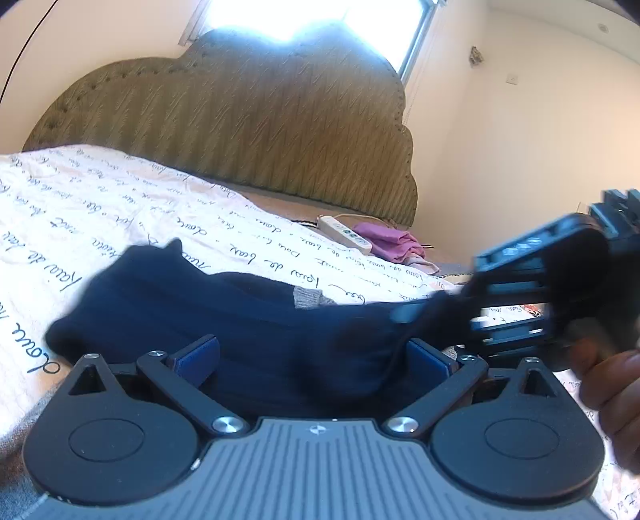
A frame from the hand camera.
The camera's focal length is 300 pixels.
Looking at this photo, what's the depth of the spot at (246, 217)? 498 mm
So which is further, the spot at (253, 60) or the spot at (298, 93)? the spot at (298, 93)
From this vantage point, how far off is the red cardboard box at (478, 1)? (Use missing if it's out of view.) missing
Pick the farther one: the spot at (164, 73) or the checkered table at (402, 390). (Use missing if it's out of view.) missing
